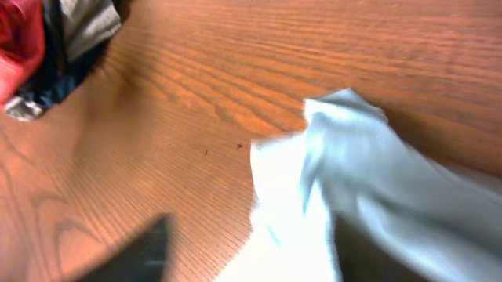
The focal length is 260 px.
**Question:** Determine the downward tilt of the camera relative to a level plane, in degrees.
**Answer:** 57

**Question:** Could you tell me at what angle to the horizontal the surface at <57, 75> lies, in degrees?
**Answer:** 81

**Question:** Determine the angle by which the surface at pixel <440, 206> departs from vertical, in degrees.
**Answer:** 87

